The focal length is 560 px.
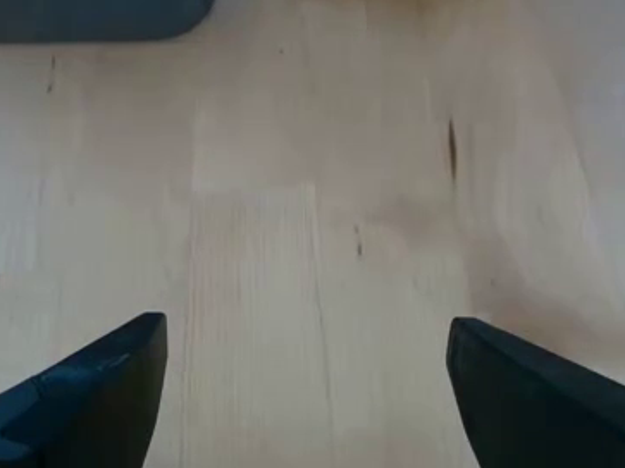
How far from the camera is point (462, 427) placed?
0.169 metres

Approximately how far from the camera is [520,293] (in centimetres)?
18.7

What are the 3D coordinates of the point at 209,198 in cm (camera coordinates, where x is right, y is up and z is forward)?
(-3.9, 1.3, 20.4)

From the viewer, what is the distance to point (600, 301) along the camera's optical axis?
0.185m

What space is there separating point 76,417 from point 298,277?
0.421ft

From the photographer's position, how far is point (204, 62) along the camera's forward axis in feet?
0.763

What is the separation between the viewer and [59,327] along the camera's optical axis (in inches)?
7.22

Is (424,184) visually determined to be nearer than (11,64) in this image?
Yes

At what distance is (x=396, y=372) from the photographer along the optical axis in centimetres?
17.6

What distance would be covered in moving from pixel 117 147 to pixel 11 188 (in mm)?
45

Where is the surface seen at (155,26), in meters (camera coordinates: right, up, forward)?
(-0.066, 0.087, 0.231)

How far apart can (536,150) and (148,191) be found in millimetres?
142

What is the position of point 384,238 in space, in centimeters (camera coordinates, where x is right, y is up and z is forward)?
(2.4, -0.2, 19.6)

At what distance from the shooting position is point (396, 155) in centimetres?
21.0

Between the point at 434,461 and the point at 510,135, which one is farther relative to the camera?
the point at 510,135

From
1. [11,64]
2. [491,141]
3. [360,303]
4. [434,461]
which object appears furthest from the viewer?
[11,64]

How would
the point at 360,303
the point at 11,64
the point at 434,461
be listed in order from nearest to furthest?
the point at 434,461 < the point at 360,303 < the point at 11,64

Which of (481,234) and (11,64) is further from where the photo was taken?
(11,64)

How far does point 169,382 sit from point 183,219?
0.059 m

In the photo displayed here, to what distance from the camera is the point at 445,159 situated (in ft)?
0.686

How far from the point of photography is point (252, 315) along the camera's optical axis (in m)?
0.185

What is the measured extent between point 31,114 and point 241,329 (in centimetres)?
13.2
